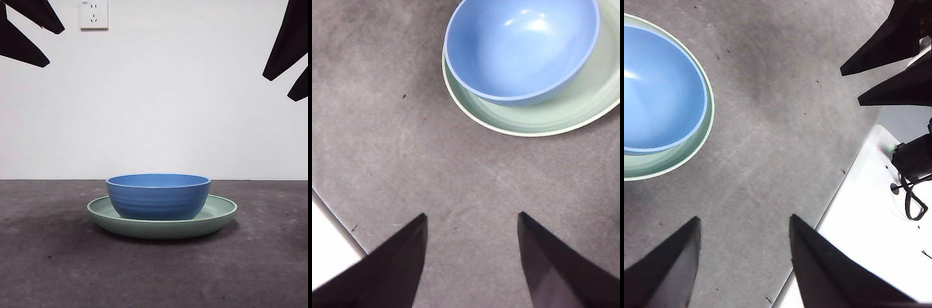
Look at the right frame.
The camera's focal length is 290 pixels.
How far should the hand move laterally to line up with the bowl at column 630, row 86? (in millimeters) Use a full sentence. Relative to the jaws, the side-to-side position of the bowl at column 630, row 86 is 119 millimeters left.
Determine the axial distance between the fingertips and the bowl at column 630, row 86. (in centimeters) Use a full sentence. The fingertips would draw level with the bowl at column 630, row 86 after a forward move of 19.9 centimeters.
